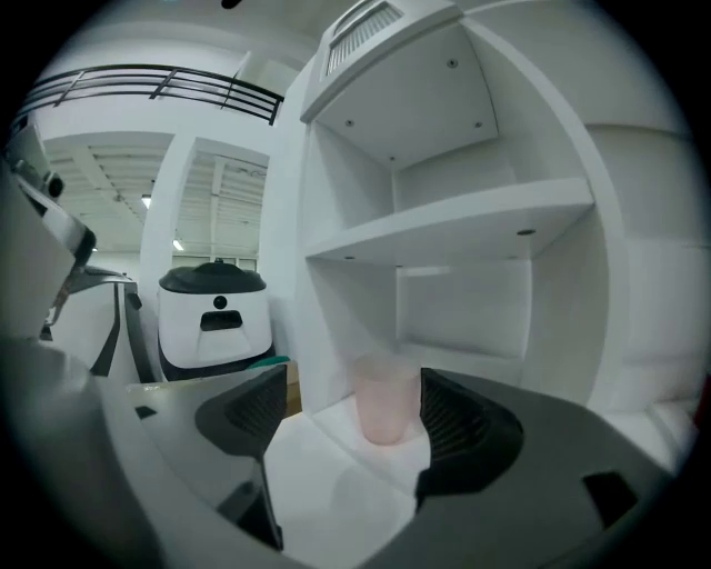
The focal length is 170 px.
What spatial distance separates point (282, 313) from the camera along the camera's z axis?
935 millimetres

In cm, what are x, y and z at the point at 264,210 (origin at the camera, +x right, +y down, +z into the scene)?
(-78.3, -66.3, 129.7)

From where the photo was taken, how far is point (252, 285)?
2.253ft

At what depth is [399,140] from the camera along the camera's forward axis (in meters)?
0.255

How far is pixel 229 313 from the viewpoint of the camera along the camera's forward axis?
1.915 feet

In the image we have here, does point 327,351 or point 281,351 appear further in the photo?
point 281,351

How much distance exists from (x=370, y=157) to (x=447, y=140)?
0.159 meters

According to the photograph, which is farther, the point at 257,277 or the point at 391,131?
the point at 257,277

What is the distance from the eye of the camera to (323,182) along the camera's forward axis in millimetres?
227

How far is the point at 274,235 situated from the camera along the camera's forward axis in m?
1.046

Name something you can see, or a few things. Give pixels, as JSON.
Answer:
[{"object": "cup", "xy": [387, 398]}]

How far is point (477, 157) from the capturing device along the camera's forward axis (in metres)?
0.234

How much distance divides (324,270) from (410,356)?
27.8cm

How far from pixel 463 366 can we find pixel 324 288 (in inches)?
11.58

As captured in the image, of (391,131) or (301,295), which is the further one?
(391,131)

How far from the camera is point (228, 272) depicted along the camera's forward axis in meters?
0.602

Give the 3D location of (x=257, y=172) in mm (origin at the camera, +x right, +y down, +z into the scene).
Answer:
(-1264, -1477, 1760)

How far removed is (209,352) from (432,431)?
75.7cm
